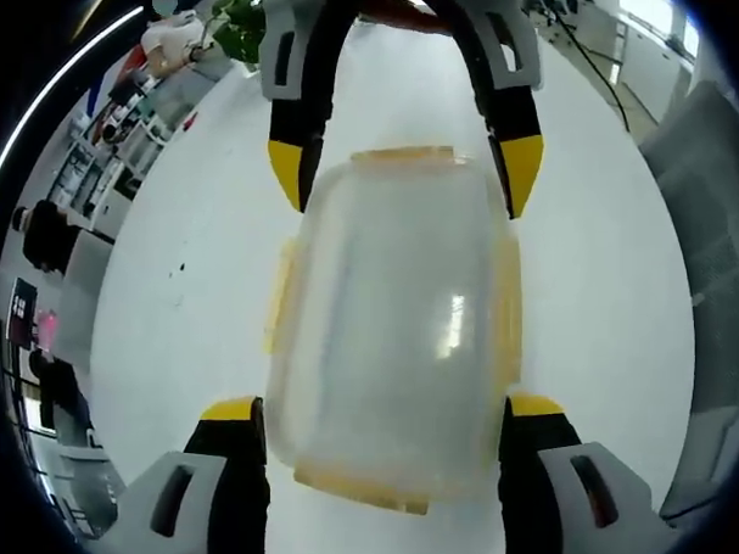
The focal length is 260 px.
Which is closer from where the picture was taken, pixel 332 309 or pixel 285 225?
pixel 332 309

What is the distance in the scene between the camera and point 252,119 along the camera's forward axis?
374 mm

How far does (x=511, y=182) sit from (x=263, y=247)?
0.220 metres

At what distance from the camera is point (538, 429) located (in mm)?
63

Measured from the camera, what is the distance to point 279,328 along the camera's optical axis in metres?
0.200

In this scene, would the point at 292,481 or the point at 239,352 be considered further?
the point at 239,352

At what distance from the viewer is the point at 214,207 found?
0.300 m

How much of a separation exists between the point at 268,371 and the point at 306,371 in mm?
41

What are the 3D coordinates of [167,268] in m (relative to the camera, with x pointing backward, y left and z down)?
(-0.298, 0.302, -0.013)

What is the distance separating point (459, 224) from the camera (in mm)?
182

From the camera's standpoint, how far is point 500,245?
0.559 feet

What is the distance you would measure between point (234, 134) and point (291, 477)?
0.511 meters

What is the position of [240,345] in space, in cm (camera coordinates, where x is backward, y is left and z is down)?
(-21.0, 11.8, 6.2)

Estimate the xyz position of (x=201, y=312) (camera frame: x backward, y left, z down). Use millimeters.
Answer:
(-241, 186, 38)

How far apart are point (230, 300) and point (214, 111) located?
2.061ft

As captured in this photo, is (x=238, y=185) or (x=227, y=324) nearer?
(x=227, y=324)

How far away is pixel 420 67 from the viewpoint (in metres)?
0.293

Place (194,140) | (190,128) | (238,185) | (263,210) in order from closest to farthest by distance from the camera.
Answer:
(263,210), (238,185), (194,140), (190,128)

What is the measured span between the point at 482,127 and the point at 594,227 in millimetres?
149

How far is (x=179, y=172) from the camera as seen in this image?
419 mm

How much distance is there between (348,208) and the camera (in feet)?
0.711

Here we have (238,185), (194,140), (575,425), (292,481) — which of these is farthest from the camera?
(194,140)

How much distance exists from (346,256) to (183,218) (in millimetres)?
320
